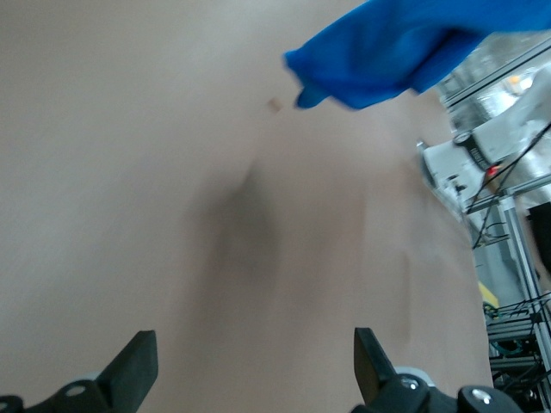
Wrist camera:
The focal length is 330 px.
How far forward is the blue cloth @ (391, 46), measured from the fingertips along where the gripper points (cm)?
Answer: 14.4
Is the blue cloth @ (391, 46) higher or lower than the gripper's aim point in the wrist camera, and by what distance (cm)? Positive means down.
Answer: -19.4
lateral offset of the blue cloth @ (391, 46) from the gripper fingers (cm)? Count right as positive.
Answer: 10.9
